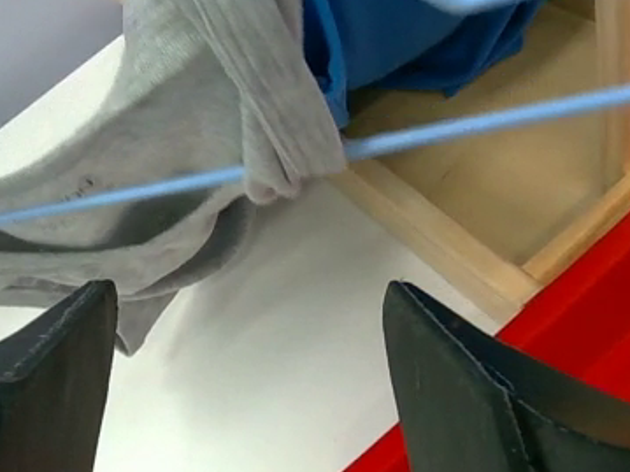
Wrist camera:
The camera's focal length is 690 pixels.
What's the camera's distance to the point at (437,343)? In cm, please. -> In this image, the depth of the point at (437,343) is roughly 11.0 centimeters.
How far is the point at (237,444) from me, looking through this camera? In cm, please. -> From where the picture was taken, the point at (237,444) is about 41.3 centimeters away.
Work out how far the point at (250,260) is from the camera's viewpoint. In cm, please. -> By my estimate, the point at (250,260) is 48.6 centimeters from the camera.
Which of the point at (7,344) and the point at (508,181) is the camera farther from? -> When the point at (7,344) and the point at (508,181) are compared by camera distance, the farther is the point at (508,181).
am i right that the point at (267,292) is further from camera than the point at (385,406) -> Yes
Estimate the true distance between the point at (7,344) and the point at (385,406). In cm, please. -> Between the point at (7,344) and the point at (385,406), the distance is 32.1 centimeters.
